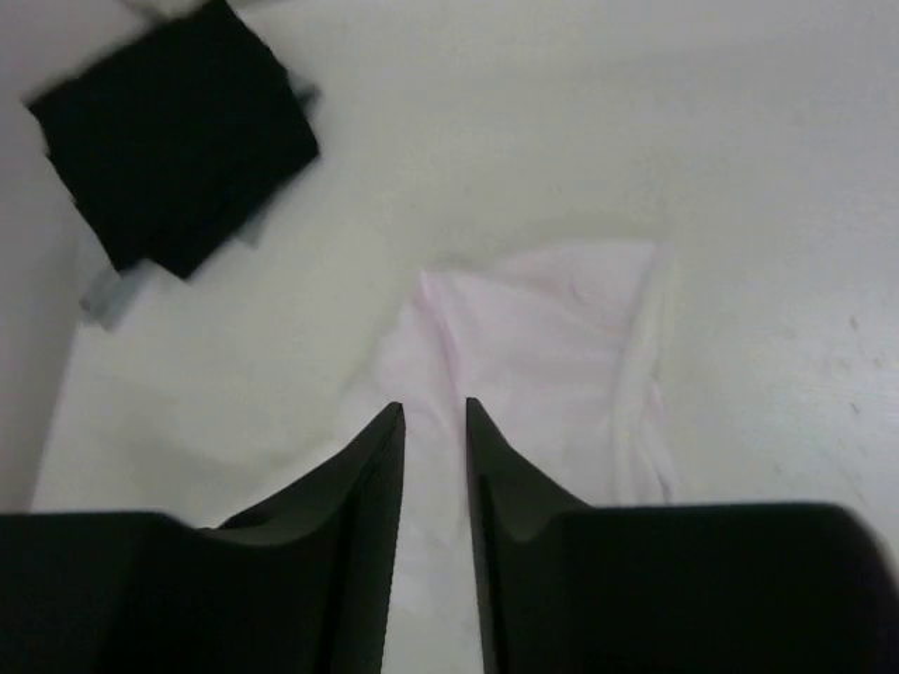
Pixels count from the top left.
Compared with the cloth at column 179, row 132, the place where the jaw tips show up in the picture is lower.
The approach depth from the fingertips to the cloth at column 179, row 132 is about 33 cm.
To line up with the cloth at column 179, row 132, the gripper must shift left.
